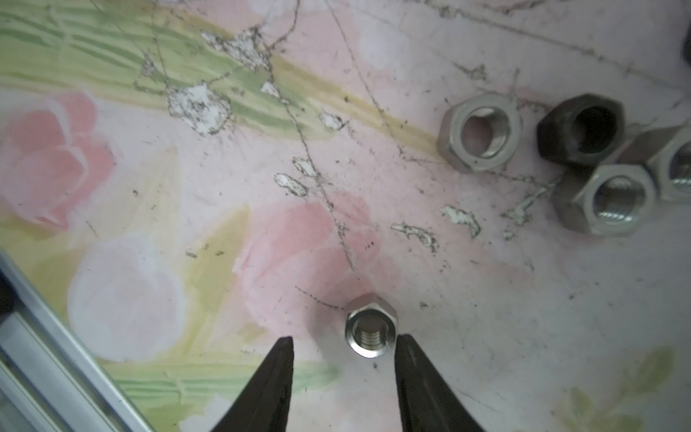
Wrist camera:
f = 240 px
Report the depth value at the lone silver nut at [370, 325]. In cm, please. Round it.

10 cm

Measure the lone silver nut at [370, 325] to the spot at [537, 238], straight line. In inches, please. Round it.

3 in

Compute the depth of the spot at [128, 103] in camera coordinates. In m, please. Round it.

0.10 m

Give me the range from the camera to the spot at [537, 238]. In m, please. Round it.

0.10 m

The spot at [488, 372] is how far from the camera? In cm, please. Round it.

11 cm

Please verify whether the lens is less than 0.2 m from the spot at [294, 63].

Yes

